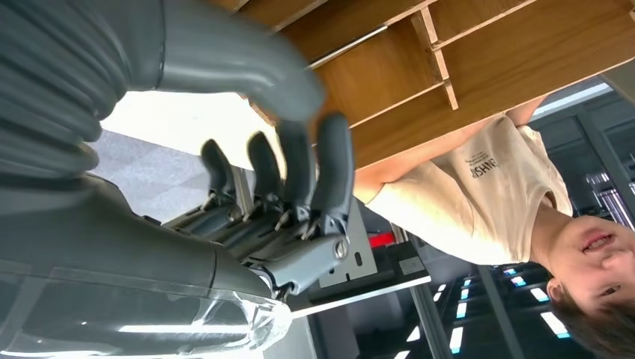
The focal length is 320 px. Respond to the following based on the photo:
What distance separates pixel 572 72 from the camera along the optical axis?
0.178m

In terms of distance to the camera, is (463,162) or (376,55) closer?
(376,55)

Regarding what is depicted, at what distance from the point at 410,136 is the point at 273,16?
0.374ft

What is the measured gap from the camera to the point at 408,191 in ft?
1.833

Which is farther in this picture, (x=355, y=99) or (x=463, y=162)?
(x=463, y=162)

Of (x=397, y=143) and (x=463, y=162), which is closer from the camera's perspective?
(x=397, y=143)

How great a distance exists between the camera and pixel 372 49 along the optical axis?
203 mm

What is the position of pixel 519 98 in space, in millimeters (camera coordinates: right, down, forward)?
(119, -50, 188)

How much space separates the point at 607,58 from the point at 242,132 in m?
0.341

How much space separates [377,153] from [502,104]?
80mm

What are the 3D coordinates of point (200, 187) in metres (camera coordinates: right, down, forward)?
(-0.904, 0.030, 2.495)

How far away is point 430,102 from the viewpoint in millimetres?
211

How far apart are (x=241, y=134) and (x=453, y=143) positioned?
0.429m

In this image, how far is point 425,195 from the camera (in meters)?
0.562

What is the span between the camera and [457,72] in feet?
0.674

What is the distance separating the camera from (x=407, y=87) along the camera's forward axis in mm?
190

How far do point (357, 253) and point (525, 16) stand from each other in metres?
0.959

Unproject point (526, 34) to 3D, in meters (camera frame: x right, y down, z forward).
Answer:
(0.125, -0.089, 0.190)

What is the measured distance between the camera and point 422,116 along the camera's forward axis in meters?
0.212

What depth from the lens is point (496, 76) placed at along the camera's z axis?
7.67 inches

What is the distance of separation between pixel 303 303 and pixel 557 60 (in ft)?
3.325
